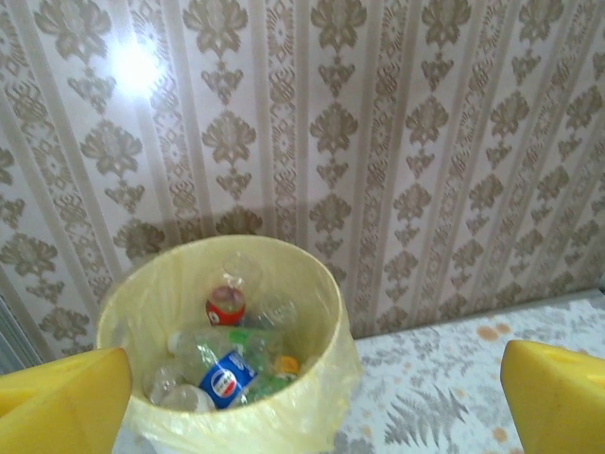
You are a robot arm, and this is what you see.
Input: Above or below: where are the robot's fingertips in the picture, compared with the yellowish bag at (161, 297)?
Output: Below
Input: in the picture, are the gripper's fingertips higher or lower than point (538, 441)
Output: Higher
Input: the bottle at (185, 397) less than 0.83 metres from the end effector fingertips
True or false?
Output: True
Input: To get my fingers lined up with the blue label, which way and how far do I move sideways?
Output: Left: 0.083 metres
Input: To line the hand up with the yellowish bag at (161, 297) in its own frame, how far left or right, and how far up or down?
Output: Left: 0.194 metres; down: 0.223 metres
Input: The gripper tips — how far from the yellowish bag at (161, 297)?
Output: ~0.440 metres
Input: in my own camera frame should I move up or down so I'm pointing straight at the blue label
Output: Down
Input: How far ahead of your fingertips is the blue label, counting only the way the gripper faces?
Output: ~0.222 metres
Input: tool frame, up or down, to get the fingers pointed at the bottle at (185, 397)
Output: Down
